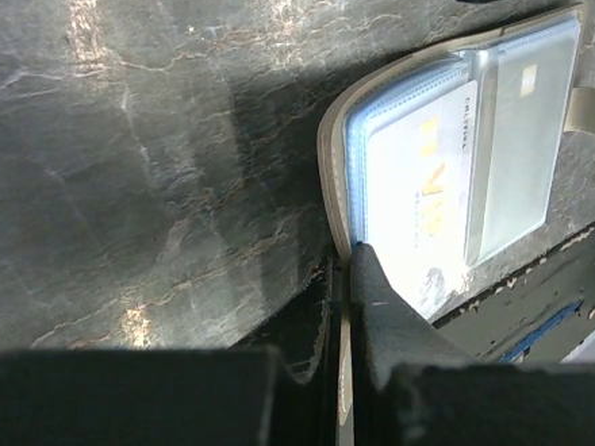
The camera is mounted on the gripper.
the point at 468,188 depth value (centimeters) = 18.5
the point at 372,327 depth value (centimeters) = 8.8
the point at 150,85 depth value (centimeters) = 11.4
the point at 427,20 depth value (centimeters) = 15.6
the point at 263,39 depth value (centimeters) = 12.5
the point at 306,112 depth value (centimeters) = 14.2
